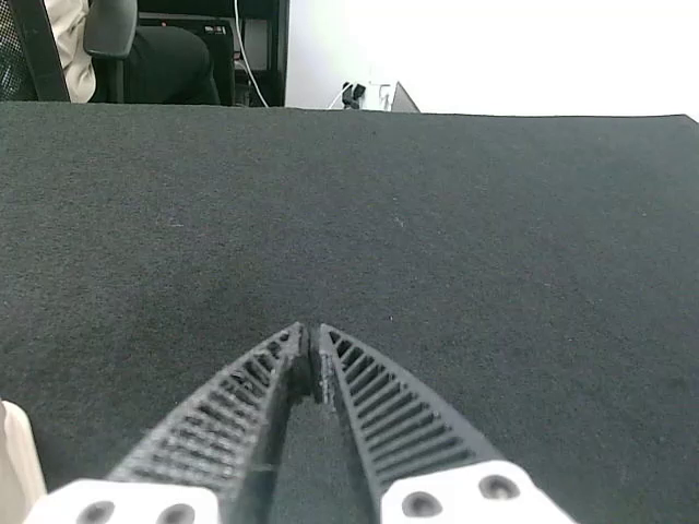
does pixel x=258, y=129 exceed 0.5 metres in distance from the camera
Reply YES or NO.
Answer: NO
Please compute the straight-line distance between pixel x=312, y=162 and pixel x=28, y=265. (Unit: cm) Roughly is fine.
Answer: 18 centimetres
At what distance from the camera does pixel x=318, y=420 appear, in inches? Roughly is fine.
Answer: 8 inches
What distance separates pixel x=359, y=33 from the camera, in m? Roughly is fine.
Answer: 1.51 metres
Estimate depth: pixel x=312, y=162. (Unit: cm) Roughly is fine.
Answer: 35 centimetres
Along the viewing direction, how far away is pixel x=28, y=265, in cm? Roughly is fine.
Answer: 25 centimetres
